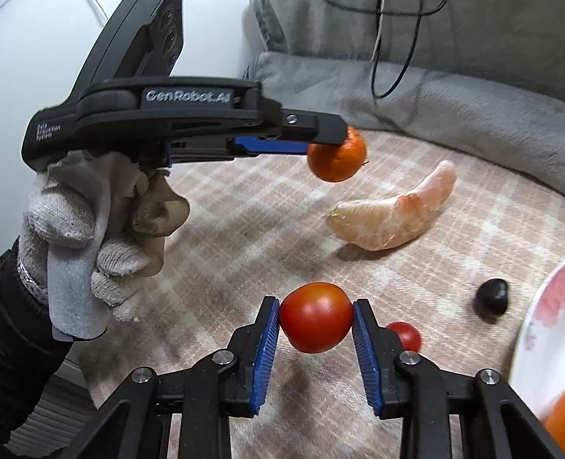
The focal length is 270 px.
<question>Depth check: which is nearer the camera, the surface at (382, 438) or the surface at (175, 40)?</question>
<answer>The surface at (382, 438)</answer>
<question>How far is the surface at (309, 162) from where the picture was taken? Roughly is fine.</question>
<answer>0.17 meters</answer>
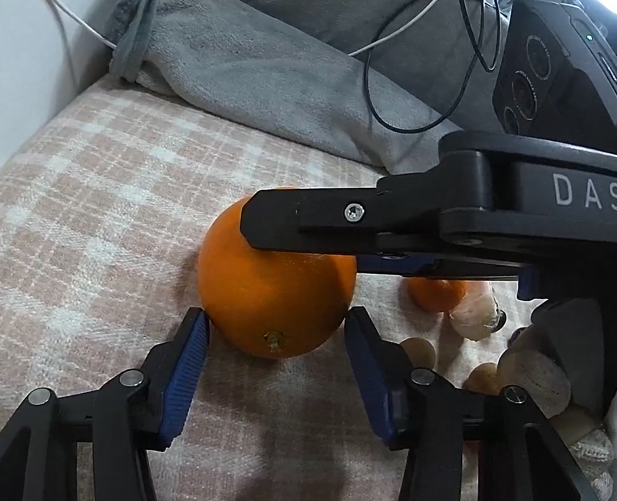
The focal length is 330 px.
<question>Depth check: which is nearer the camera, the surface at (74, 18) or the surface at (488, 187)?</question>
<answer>The surface at (488, 187)</answer>
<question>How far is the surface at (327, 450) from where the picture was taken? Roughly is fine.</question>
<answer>0.12 meters</answer>
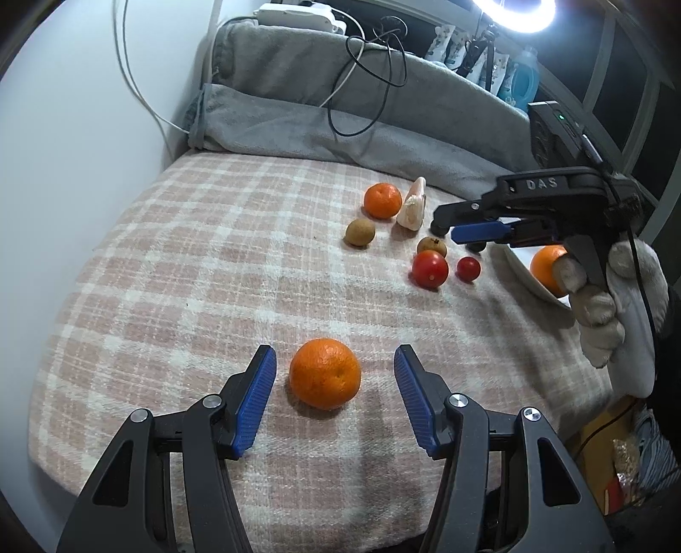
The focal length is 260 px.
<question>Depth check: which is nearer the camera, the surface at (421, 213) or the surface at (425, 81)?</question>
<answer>The surface at (421, 213)</answer>
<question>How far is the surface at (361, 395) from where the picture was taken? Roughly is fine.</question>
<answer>0.14 meters</answer>
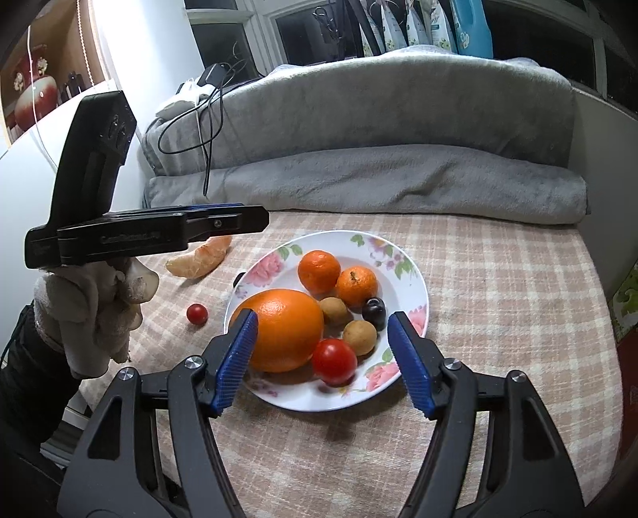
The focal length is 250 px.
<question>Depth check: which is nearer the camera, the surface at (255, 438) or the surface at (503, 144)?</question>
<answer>The surface at (255, 438)</answer>
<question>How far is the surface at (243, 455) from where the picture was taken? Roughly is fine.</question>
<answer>0.14 meters</answer>
